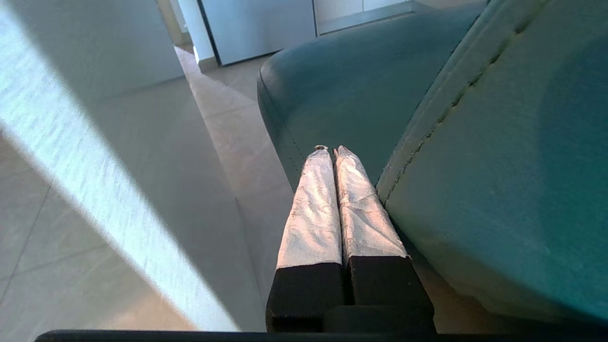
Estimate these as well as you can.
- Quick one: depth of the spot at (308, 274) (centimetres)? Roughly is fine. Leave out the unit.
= 8
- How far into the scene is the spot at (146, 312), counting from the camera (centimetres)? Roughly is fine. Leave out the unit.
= 79
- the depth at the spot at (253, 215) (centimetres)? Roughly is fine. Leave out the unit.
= 101
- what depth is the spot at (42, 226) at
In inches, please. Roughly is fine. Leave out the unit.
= 42
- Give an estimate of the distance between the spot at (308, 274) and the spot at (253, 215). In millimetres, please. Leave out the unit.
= 952
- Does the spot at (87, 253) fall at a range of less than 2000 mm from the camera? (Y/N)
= Y.
